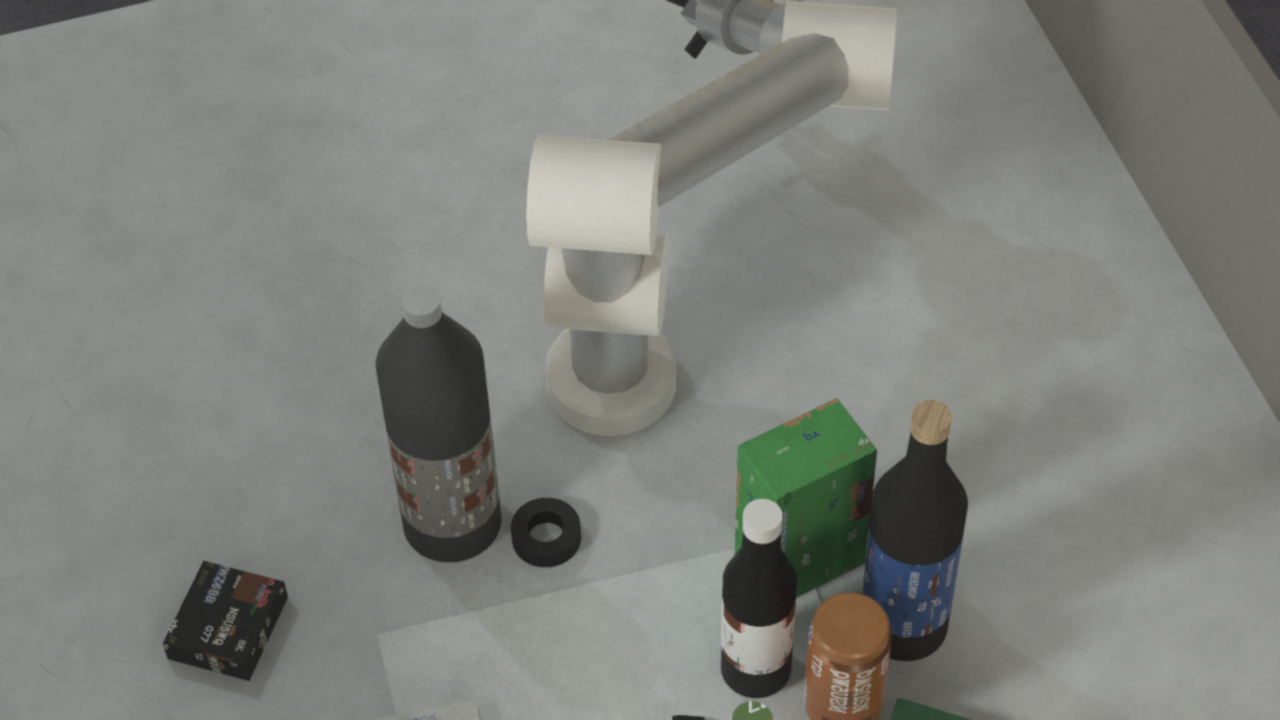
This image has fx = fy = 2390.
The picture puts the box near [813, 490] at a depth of 6.4 ft.
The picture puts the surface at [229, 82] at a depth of 8.1 ft.
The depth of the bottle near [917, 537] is 6.2 ft.
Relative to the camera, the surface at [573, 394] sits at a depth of 7.1 ft.
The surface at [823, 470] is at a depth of 6.4 ft.
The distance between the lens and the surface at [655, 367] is 7.1 ft.
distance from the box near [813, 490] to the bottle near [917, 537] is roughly 0.3 ft
